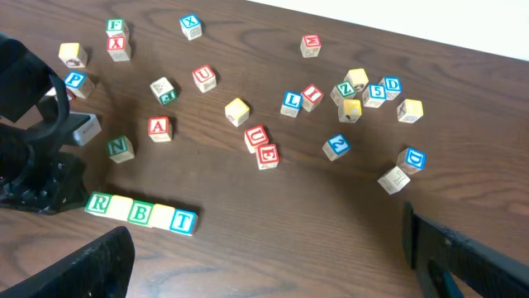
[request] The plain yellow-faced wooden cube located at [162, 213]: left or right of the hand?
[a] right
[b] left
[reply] [b]
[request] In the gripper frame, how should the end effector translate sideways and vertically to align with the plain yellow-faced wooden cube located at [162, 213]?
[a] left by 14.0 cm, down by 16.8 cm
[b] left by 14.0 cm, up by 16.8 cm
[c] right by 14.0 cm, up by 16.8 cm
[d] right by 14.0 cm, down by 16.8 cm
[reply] [a]
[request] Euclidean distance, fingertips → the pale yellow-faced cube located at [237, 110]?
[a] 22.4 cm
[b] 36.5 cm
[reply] [b]
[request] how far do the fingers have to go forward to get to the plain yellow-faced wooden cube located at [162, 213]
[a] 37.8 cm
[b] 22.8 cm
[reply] [b]
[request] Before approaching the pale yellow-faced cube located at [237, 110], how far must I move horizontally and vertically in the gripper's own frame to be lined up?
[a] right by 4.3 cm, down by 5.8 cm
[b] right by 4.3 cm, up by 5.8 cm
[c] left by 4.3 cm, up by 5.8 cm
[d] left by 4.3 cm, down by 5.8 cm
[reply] [d]
